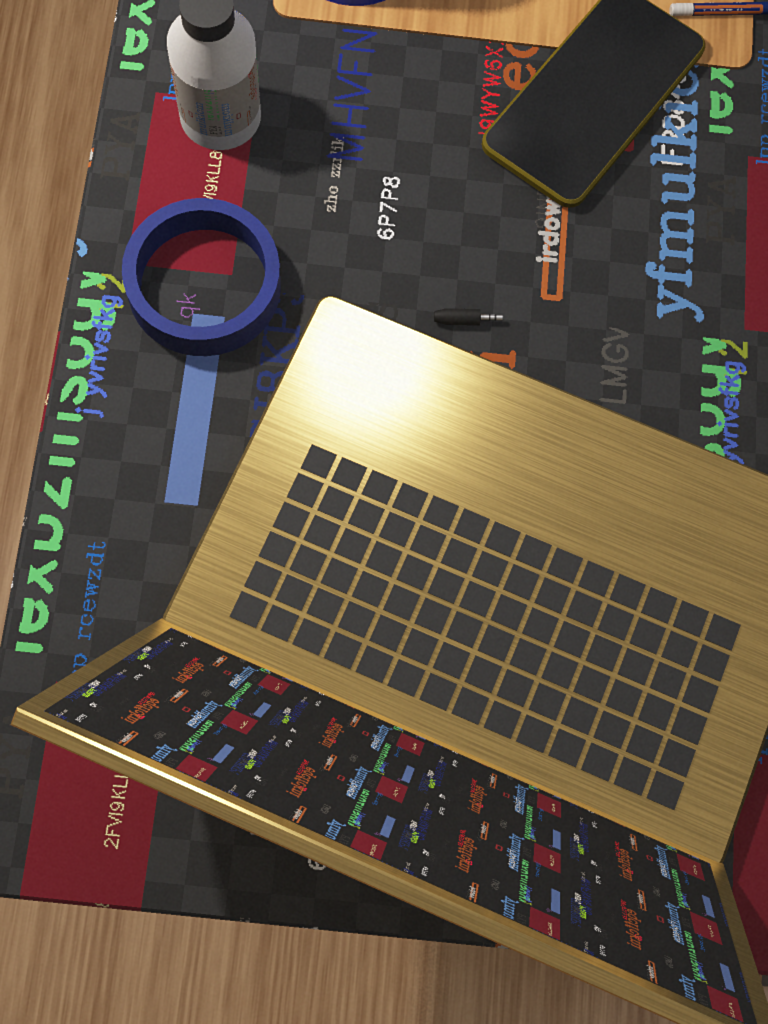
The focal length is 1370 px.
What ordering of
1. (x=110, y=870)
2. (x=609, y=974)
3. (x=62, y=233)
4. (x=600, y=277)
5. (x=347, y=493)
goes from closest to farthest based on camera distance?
(x=609, y=974) → (x=110, y=870) → (x=347, y=493) → (x=600, y=277) → (x=62, y=233)

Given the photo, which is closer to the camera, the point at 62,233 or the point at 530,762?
the point at 530,762

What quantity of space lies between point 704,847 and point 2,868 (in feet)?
1.224

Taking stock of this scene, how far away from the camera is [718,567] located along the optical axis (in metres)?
0.780

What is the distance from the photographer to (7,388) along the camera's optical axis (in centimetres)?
169.4

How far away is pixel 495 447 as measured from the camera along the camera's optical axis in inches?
31.32

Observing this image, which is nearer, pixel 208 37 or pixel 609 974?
pixel 609 974

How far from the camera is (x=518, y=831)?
65.2 cm

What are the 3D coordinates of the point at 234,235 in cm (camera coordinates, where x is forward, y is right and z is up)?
(84.1, -9.1, 16.9)

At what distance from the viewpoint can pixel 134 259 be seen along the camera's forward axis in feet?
2.651

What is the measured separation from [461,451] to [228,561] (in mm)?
148

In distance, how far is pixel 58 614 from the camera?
769 mm

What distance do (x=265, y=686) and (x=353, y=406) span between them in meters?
0.180

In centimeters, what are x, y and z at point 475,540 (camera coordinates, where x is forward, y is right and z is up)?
(77.7, 5.2, -1.6)

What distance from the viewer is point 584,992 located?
1.514 metres

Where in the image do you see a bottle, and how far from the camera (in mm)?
(215,73), 786 mm

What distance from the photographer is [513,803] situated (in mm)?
690

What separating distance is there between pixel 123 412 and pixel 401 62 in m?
0.293
